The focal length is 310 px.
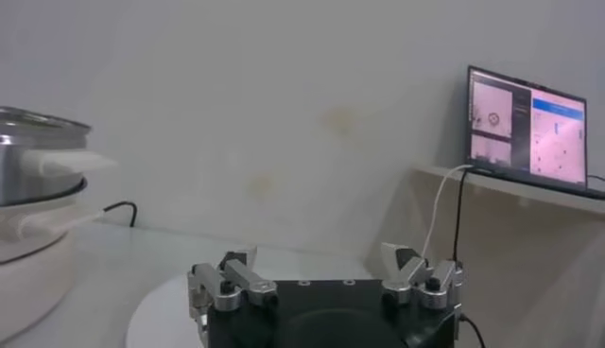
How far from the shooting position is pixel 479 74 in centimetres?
71.9

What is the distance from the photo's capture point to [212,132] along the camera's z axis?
2.170 feet

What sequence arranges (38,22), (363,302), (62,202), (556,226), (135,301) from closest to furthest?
(363,302) < (62,202) < (135,301) < (38,22) < (556,226)

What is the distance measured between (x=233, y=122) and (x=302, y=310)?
573 mm

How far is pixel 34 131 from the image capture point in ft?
0.944

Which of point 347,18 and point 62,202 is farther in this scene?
point 347,18

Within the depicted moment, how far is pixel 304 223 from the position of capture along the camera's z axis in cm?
73.2

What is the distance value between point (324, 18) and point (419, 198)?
18.46 inches

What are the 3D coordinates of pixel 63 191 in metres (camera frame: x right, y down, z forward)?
(-0.259, 0.015, 0.332)

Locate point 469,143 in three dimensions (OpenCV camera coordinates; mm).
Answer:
(358, -75, 683)

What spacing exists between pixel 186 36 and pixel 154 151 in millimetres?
242

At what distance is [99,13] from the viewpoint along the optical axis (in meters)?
0.593

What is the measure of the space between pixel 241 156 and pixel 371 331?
0.587 meters

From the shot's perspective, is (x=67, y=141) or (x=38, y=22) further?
(x=38, y=22)

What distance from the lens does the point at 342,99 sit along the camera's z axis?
69.9 cm

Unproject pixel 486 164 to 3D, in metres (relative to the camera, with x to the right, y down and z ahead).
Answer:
(0.396, -0.030, 0.684)

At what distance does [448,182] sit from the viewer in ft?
2.166

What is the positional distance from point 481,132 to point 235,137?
0.542 meters

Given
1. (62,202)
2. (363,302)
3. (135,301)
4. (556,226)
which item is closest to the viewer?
(363,302)

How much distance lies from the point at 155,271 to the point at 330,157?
0.416m

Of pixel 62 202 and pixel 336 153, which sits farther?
pixel 336 153

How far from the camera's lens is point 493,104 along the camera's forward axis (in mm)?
716

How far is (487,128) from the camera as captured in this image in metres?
0.700
